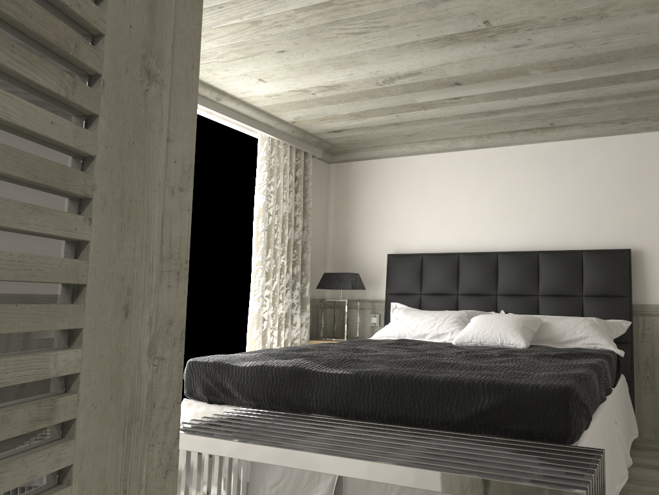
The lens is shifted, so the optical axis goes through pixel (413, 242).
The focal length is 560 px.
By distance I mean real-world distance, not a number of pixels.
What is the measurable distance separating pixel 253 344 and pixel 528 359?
2.75m

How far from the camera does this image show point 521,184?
218 inches

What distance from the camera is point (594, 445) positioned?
8.98ft

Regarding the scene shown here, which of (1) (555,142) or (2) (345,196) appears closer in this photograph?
(1) (555,142)

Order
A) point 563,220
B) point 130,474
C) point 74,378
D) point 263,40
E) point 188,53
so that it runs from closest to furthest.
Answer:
point 74,378, point 130,474, point 188,53, point 263,40, point 563,220

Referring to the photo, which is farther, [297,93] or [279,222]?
[279,222]

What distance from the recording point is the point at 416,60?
3886mm

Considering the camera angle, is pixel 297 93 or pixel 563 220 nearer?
pixel 297 93

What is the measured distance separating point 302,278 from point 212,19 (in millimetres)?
2935

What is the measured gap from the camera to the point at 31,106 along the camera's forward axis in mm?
737

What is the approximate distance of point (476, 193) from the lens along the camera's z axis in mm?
5719

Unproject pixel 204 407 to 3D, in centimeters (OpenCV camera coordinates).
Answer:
(-118, 92, 317)

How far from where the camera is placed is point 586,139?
5321 millimetres

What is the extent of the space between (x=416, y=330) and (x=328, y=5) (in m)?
2.91

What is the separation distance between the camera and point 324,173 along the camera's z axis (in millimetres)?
6402

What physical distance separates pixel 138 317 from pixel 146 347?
64mm

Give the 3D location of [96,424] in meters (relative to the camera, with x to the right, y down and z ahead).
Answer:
(-0.50, 0.28, 0.88)

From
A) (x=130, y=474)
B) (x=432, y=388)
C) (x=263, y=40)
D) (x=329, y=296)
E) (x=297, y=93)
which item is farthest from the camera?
(x=329, y=296)

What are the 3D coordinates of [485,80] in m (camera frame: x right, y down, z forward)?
(0.54, -1.22, 4.23)

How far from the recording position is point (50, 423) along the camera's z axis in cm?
78

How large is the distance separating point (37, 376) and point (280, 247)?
4.73 m

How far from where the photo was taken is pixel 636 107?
4757 mm

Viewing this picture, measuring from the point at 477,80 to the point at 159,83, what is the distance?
343 cm
